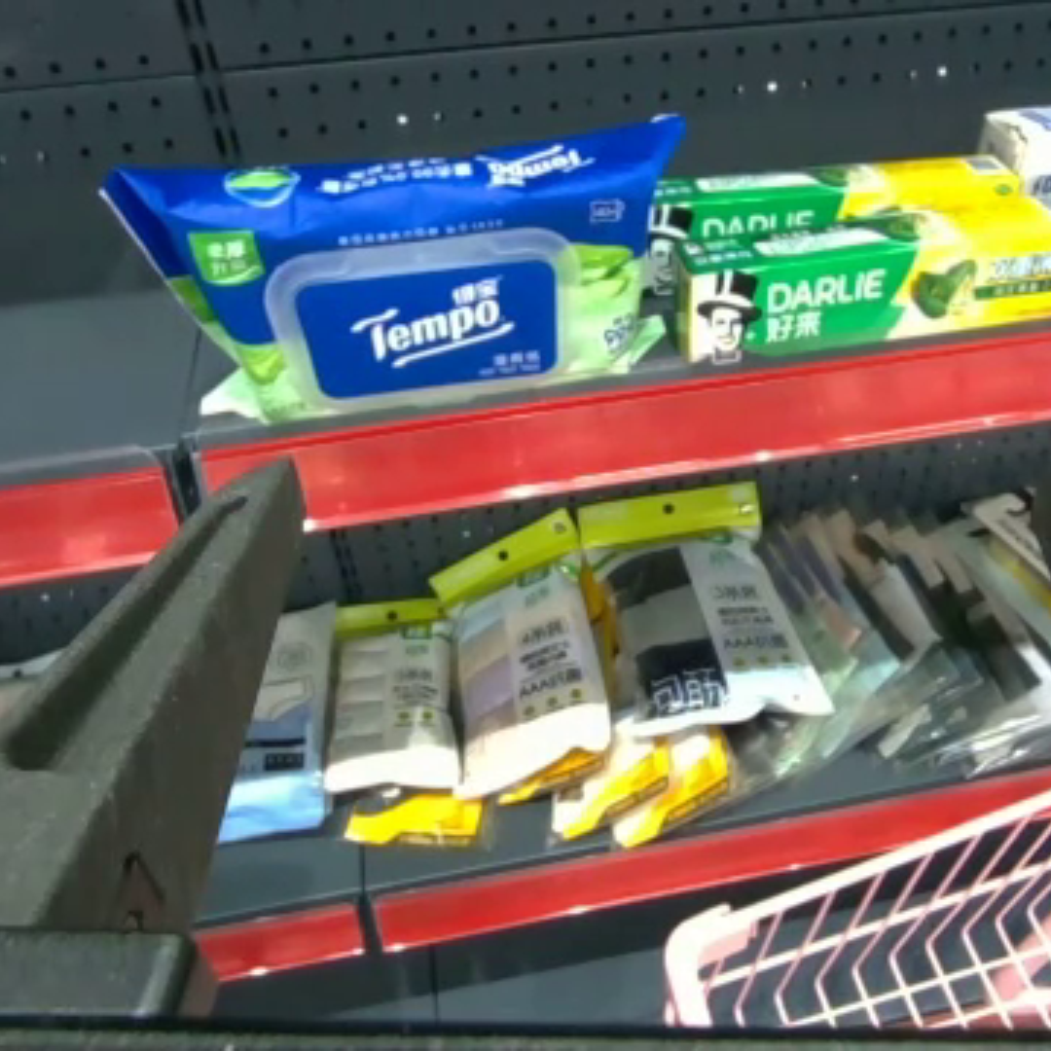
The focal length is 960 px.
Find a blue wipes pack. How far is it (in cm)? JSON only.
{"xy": [401, 281], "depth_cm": 36.3}
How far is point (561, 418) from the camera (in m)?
0.434
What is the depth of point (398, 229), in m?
0.350
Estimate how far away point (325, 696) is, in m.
0.762
